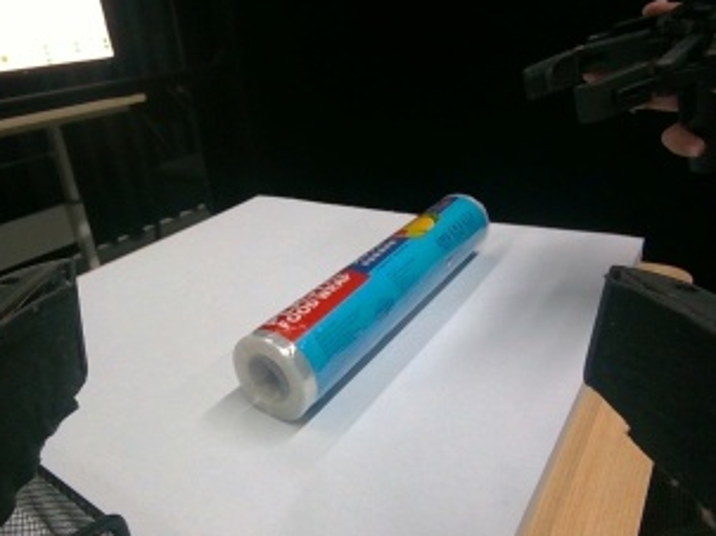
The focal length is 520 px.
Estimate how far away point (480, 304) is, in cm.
42.3
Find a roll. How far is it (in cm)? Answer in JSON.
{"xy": [307, 347], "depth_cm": 30.3}
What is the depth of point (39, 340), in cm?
7.8
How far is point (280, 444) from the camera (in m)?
0.30
